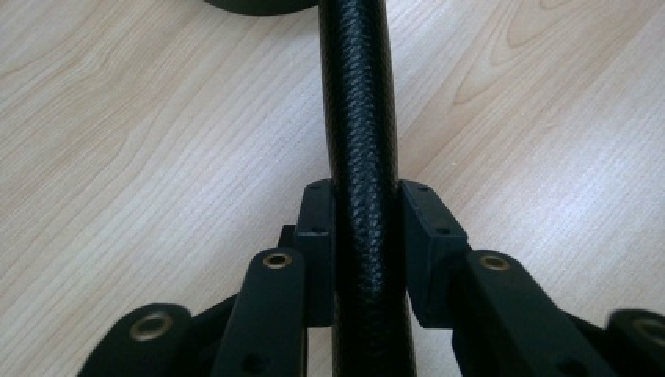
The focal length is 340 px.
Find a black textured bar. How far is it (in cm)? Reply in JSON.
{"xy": [372, 327], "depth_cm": 8.7}
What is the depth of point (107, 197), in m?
0.191
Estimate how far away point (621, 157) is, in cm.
17.2
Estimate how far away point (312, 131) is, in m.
0.189
